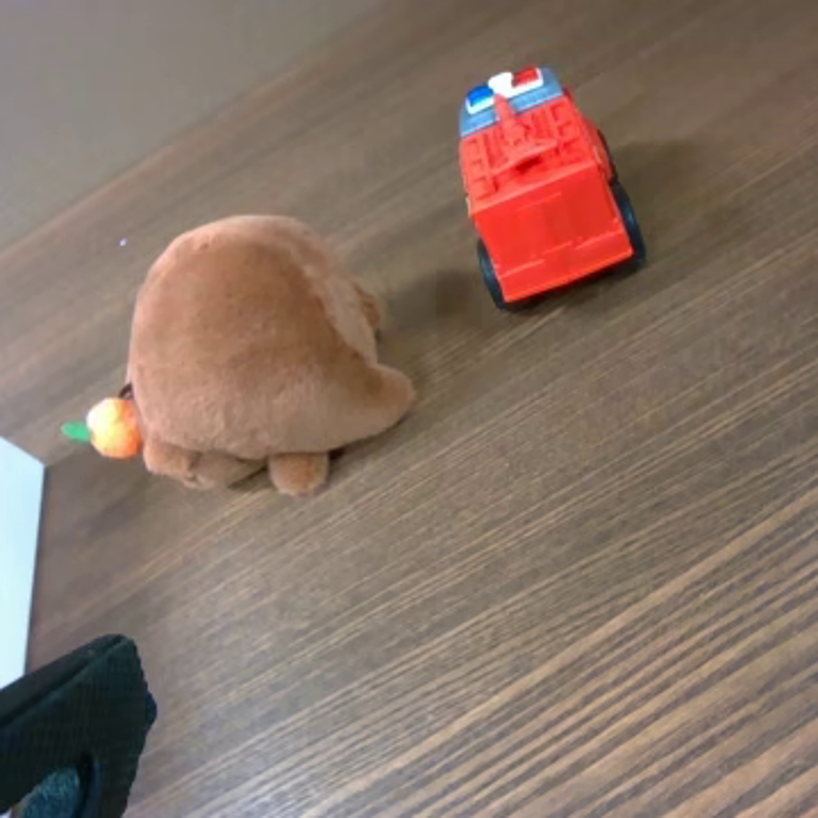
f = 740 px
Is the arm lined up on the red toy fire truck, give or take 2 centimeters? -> No.
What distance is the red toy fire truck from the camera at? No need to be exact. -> Around 25 centimeters.
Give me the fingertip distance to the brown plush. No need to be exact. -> Around 18 centimeters.
